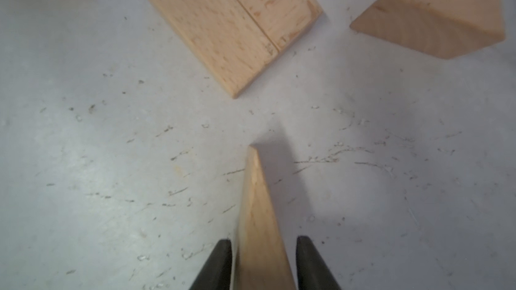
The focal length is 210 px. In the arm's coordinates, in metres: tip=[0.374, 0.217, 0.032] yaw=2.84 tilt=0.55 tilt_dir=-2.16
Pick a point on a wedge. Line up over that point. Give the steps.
Wedge: at (256, 200)
Going straight down, the gripper lands at: (264, 250)
Gap right in the picture ≈ -0.005 m
Gap up in the picture ≈ 0.024 m
Picture right, in the arm's axes = (cos(yaw), sin(yaw)) = (cos(2.84), sin(2.84)) = (-0.955, 0.297)
Picture up, in the arm's axes = (-sin(yaw), cos(yaw)) = (-0.297, -0.955)
Move = gap right * picture right + gap up * picture up = -0.005 * (-0.955, 0.297) + 0.024 * (-0.297, -0.955) = (-0.002, -0.024) m
New position = tip + move = (0.374, 0.217) + (-0.002, -0.024) = (0.372, 0.193) m
Distance to move = sqrt((-0.002)^2 + (-0.024)^2) = 0.024 m
Lined up before the move (within 0.02 m)? 0.024 >= 0.02, so no
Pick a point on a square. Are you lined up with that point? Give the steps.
Square: at (229, 13)
Going straight down, the gripper lands at: (264, 250)
Gap right in the picture ≈ -0.018 m
Gap up in the picture ≈ 0.100 m
Picture right, in the arm's axes = (cos(yaw), sin(yaw)) = (cos(2.84), sin(2.84)) = (-0.955, 0.297)
Picture up, in the arm's axes = (-sin(yaw), cos(yaw)) = (-0.297, -0.955)
Move = gap right * picture right + gap up * picture up = -0.018 * (-0.955, 0.297) + 0.100 * (-0.297, -0.955) = (-0.013, -0.101) m
New position = tip + move = (0.374, 0.217) + (-0.013, -0.101) = (0.361, 0.116) m
Distance to move = sqrt((-0.013)^2 + (-0.101)^2) = 0.102 m
Lined up (within 0.02 m)? 0.102 >= 0.02, so no
